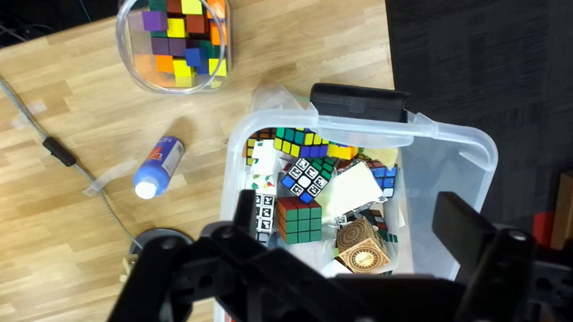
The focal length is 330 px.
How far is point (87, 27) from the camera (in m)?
0.520
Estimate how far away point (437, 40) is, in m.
1.323
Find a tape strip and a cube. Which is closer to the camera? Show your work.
Tape strip: at (124, 167), depth ~ 63.2 cm
Cube: at (297, 215), depth ~ 48.2 cm
Compare the depths: 48.2 < 63.2
Closer: cube
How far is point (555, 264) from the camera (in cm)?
11.0
